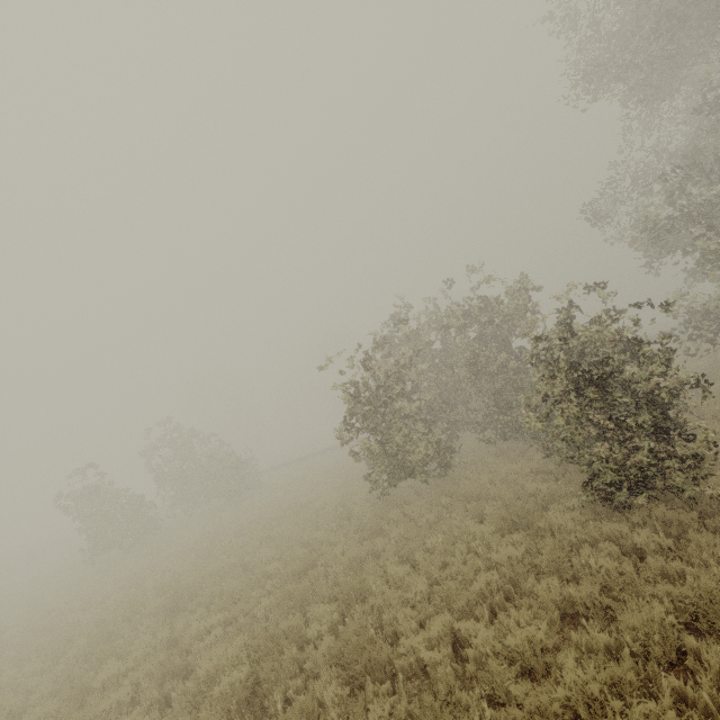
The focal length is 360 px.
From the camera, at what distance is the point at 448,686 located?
4723 millimetres

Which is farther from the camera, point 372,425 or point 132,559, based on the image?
point 132,559

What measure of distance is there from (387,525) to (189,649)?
577 centimetres

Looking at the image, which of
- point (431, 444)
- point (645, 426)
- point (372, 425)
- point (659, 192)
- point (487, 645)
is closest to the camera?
point (487, 645)

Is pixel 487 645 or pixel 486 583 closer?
pixel 487 645

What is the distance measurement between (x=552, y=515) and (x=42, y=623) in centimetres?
1797

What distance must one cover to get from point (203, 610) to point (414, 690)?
23.7ft

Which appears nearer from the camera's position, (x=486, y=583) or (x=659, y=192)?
(x=486, y=583)

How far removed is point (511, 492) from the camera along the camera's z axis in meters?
9.65

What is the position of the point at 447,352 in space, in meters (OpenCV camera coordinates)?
(3.87, -0.32, 15.98)

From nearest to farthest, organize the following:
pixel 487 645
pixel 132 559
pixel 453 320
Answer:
pixel 487 645 < pixel 453 320 < pixel 132 559

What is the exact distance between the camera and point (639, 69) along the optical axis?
11.7 metres

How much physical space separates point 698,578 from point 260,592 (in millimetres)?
9200

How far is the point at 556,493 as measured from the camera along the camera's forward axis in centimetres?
890

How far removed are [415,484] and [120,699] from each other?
1044 centimetres

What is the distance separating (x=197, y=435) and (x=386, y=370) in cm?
1876

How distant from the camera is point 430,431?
12.5 meters

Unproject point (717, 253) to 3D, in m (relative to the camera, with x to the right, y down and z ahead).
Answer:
(10.72, -3.19, 10.80)

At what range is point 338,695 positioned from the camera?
5395 mm

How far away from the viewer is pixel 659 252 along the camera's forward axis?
12.6 meters

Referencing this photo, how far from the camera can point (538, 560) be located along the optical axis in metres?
6.70

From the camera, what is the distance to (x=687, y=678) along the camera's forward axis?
4.11 metres
